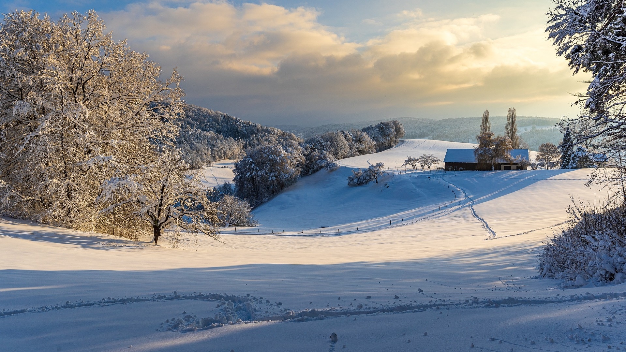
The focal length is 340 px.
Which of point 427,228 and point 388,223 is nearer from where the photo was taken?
point 427,228

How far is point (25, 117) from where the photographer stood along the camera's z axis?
15219mm

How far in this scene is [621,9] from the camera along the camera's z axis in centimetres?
805

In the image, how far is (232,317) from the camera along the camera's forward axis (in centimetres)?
418

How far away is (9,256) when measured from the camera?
8.89m

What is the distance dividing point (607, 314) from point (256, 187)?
5975cm

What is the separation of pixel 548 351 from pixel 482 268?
7957 millimetres

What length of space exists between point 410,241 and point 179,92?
17360mm

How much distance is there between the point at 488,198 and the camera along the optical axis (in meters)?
40.3

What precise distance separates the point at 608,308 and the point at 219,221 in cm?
1448

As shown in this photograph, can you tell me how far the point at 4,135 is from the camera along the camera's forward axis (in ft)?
49.3

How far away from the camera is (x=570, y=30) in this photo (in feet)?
30.0

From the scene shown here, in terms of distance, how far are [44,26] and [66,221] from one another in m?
9.11

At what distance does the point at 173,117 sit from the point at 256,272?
39.8 feet

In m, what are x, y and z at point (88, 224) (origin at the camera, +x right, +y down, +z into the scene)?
(-9.94, 2.13, 14.87)

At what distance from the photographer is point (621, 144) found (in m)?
8.88

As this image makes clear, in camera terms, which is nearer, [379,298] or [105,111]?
[379,298]

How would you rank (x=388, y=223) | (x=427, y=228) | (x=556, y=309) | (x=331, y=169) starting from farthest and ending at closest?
1. (x=331, y=169)
2. (x=388, y=223)
3. (x=427, y=228)
4. (x=556, y=309)

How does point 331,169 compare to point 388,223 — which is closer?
point 388,223

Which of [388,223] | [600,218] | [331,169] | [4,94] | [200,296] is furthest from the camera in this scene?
[331,169]

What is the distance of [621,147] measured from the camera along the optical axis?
28.8ft

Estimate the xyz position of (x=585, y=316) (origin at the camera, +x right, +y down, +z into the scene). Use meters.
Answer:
(2.92, 1.51, 3.59)

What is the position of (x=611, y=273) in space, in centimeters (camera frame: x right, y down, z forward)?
(561, 183, 630)
